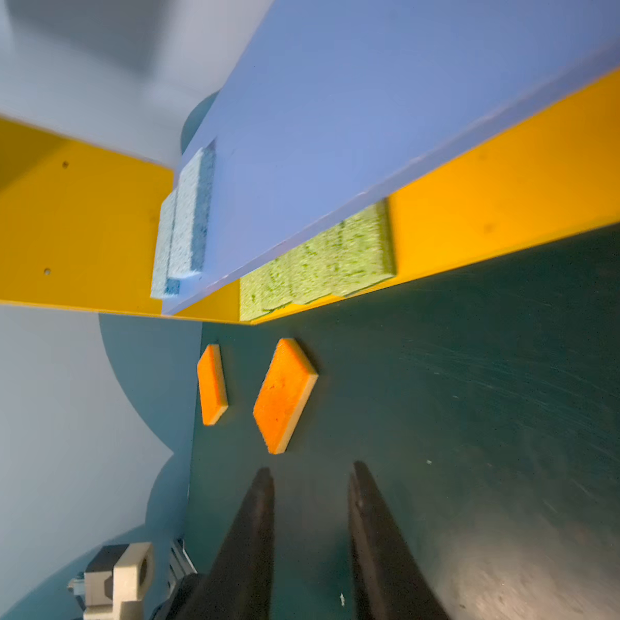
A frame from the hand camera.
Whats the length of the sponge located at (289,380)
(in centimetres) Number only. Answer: 12.4
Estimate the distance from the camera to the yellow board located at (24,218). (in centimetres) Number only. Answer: 39.3
